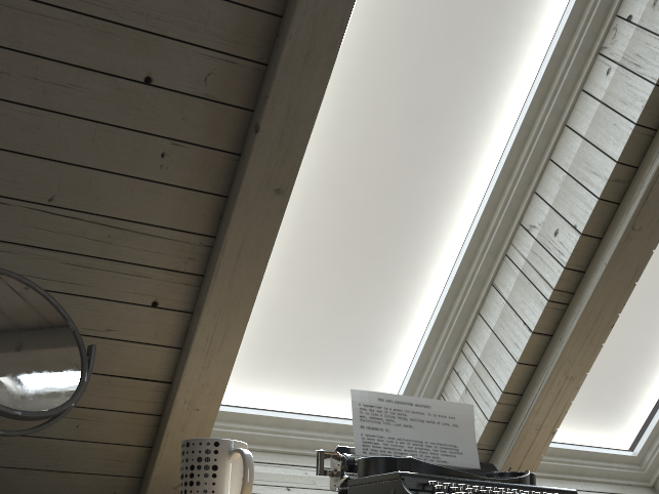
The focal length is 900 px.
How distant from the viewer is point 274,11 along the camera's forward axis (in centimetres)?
113

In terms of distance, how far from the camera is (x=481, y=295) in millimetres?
1630

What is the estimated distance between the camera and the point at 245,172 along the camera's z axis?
3.83 feet

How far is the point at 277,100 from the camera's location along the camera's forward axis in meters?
1.14

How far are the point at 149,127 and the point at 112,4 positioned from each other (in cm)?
15

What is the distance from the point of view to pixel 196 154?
3.88ft

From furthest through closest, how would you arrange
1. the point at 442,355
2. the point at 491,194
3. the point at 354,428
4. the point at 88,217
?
the point at 442,355 → the point at 491,194 → the point at 354,428 → the point at 88,217

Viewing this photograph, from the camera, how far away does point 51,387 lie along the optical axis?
1.01 metres

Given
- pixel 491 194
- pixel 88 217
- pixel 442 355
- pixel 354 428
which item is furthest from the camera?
pixel 442 355

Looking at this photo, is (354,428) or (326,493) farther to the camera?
(326,493)

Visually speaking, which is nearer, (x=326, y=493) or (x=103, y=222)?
(x=103, y=222)

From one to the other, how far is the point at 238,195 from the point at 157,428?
1.37 ft

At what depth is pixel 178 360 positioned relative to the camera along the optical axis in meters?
1.32

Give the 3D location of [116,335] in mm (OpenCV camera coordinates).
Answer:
(-301, 126, 1272)

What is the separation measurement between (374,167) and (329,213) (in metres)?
0.11

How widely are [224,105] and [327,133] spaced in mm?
359

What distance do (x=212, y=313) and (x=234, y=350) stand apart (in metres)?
0.07

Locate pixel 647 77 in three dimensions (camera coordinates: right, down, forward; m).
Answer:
(0.47, -0.25, 1.34)

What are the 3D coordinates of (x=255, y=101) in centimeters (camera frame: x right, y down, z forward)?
(-9, -18, 117)

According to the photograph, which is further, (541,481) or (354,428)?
(541,481)

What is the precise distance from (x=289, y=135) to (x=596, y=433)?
1.21 metres

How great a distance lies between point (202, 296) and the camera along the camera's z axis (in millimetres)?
1254

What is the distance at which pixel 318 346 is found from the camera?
1.69m
